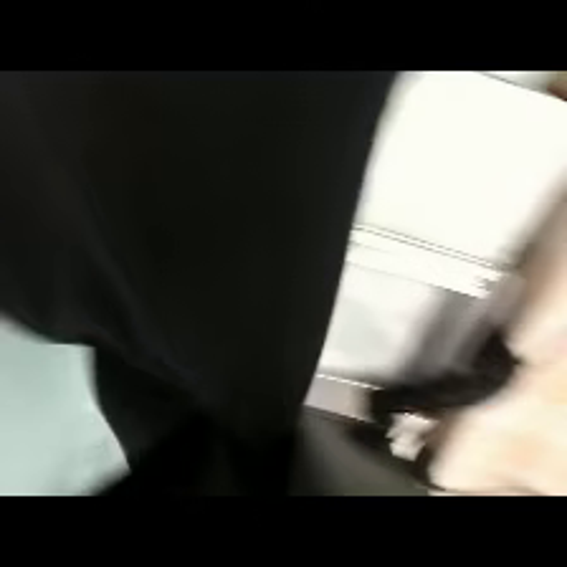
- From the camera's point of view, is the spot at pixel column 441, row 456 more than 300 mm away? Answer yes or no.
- Yes
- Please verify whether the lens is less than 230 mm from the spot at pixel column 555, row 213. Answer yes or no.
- No
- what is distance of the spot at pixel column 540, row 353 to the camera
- About 442 mm
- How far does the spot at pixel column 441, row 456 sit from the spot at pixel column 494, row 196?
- About 217 mm
